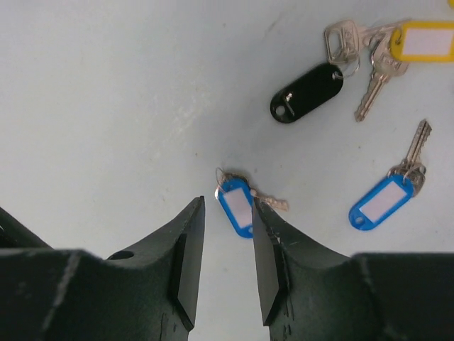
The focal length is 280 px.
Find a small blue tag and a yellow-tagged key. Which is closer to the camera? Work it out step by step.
Small blue tag: pixel (393, 191), depth: about 19.0 cm
Yellow-tagged key: pixel (418, 40), depth: about 16.3 cm
Depths: 16.3 < 19.0
Closer: yellow-tagged key
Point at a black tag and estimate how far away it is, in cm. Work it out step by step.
Pixel: (316, 87)
Edges: (272, 115), (341, 71)
Size in the image = sqrt((341 - 272)^2 + (115 - 71)^2) = 82 px
Physical size: about 4.9 cm
Distance from the camera = focal length * physical size / size in the image = 280 * 4.9 / 82 = 16.7 cm
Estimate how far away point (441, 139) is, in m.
0.184
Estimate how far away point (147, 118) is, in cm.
18.1
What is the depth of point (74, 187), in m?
0.195
